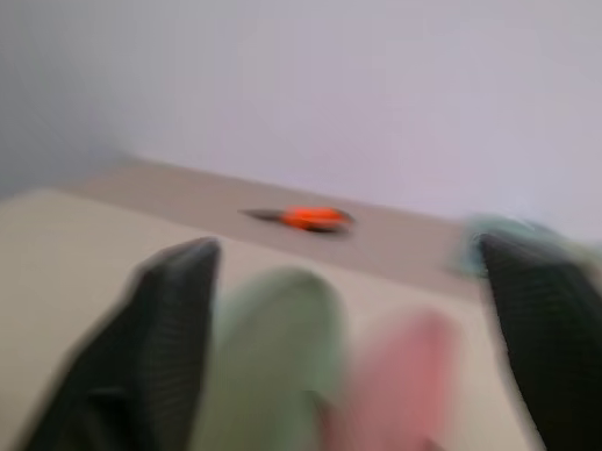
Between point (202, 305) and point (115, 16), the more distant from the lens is point (115, 16).
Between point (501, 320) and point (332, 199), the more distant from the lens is point (332, 199).
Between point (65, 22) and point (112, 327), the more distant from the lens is point (65, 22).
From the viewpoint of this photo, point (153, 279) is 75 millimetres away.
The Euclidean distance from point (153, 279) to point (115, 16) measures 897 millimetres.
